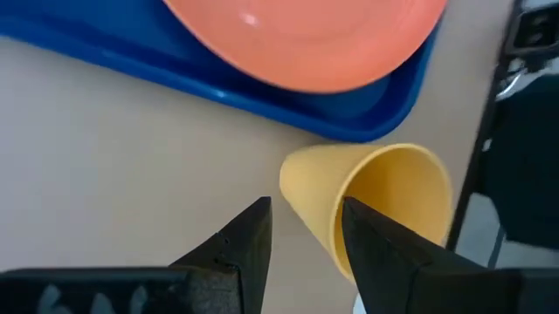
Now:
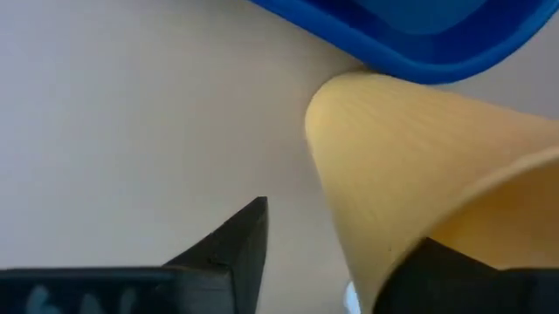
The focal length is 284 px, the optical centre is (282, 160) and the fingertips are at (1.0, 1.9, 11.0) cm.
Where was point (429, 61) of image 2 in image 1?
[360, 129]
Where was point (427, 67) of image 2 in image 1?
[359, 132]
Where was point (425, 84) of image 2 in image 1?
[361, 141]
